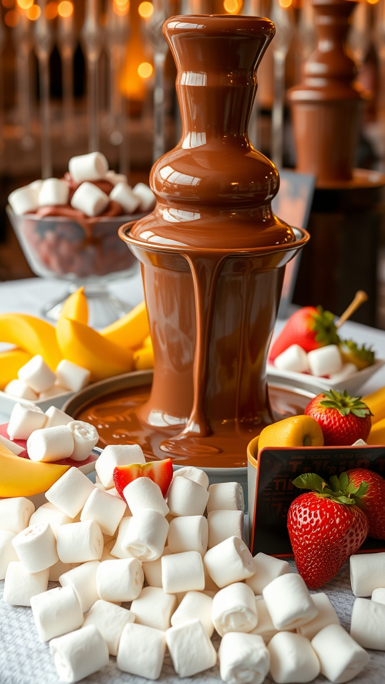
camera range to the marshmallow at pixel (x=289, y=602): 555 millimetres
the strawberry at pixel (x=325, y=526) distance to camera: 593 millimetres
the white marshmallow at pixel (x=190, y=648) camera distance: 553 millimetres
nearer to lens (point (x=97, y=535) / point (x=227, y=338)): point (x=97, y=535)
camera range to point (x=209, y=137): 689 millimetres
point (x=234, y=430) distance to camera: 722 millimetres
